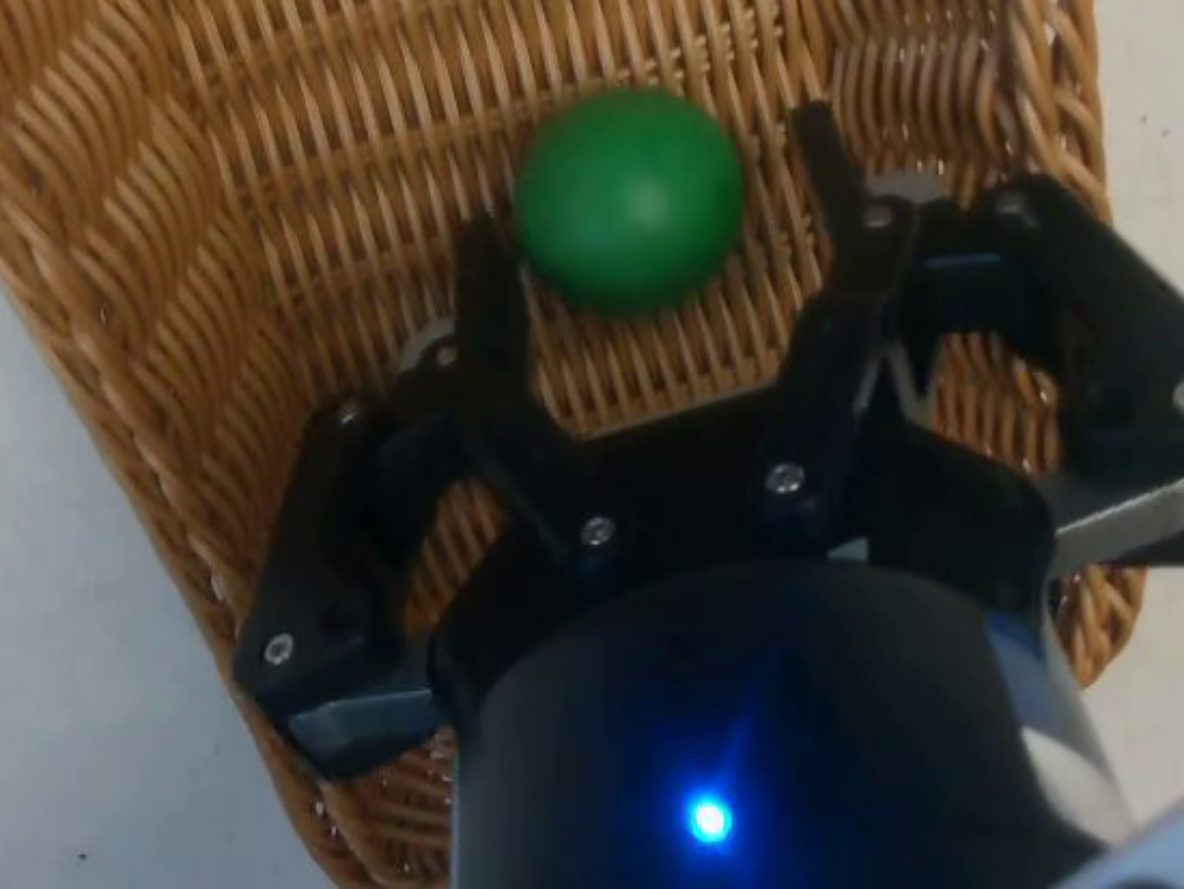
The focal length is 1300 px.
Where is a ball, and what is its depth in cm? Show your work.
Position in the image: (629, 203)
Opposite edges: (513, 202), (743, 202)
Size in the image = 743 − 513 = 230 px
Actual size ≈ 4.4 cm
Distance = focal length × actual size / size in the image = 1300 × 4.4 / 230 = 24.9 cm
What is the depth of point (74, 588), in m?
0.340
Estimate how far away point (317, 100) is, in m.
0.269
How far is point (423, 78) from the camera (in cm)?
26.8
